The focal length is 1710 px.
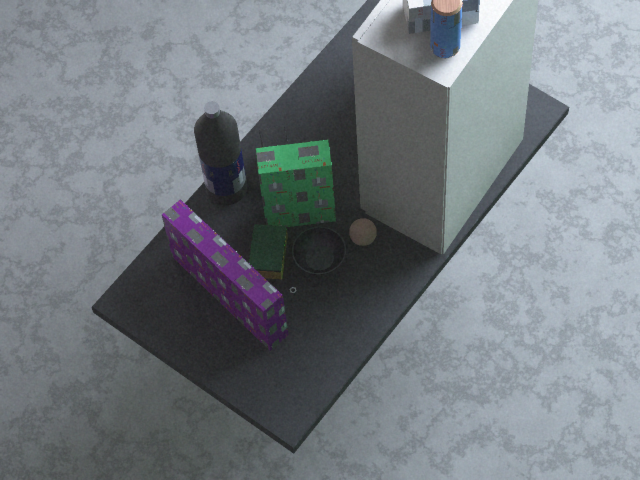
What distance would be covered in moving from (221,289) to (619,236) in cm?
129.4

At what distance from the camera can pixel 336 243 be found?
11.577ft

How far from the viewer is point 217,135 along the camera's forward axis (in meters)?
3.38

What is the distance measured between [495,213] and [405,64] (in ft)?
4.54

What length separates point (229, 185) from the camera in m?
3.54

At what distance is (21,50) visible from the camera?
15.237 ft

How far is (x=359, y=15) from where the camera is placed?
3.82 metres

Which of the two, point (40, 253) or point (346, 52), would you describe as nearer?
point (346, 52)

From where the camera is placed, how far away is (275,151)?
3.39 metres

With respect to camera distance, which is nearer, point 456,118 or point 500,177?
point 456,118

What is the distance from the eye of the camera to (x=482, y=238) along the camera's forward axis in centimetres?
430.4

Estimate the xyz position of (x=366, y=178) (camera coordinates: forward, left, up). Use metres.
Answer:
(3.446, -0.094, 0.124)

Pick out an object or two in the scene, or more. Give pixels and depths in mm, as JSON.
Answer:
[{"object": "sponge", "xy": [268, 250], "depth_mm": 3504}, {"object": "bottle", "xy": [220, 155], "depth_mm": 3428}]

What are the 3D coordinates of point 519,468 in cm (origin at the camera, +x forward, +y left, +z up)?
(400.9, -46.8, -53.6)

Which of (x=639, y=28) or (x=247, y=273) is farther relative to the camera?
(x=639, y=28)

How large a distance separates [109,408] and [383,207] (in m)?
1.01

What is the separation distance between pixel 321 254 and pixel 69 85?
4.343 ft

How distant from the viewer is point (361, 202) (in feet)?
11.67
